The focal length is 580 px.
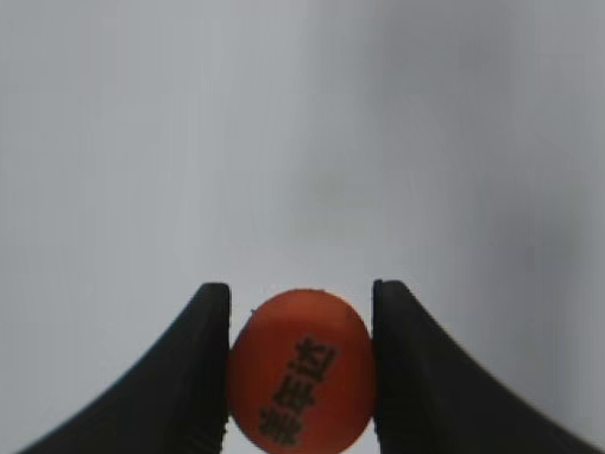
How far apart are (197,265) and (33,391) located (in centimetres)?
8.9

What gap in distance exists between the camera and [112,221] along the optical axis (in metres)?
0.248

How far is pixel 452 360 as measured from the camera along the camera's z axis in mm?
88

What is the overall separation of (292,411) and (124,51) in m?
0.189

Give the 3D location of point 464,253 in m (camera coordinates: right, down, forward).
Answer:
(0.064, 0.011, 0.232)

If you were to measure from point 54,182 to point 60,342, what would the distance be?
0.224 ft

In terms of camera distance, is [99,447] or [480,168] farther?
[480,168]

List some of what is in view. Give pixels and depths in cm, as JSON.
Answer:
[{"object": "cap", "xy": [301, 374], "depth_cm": 10.7}]

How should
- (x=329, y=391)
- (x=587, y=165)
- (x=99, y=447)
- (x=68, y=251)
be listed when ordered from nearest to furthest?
(x=99, y=447) < (x=329, y=391) < (x=587, y=165) < (x=68, y=251)

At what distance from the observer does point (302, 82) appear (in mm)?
237

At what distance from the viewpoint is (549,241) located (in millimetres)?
228

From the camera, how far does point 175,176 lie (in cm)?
24.5

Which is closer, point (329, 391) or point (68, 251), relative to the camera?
point (329, 391)

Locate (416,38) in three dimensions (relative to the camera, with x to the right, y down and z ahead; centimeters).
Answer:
(4.6, -7.6, 23.1)

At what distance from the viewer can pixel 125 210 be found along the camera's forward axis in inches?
9.75

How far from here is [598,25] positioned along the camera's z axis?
8.78 inches

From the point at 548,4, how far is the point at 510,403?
0.196 m

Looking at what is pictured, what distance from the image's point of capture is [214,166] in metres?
0.243
